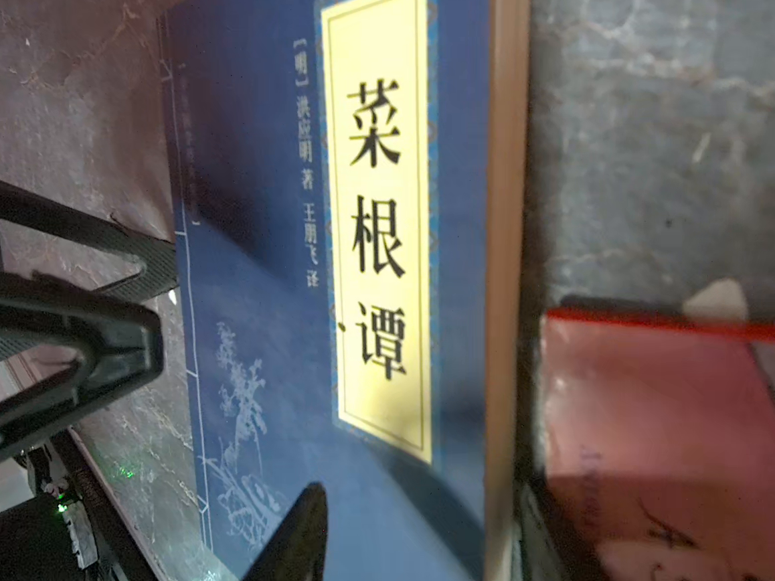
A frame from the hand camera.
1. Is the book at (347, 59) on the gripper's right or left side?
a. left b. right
a.
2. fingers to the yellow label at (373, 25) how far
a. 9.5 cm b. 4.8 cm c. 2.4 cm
a.
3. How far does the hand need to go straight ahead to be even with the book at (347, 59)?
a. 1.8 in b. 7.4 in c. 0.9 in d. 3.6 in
a.
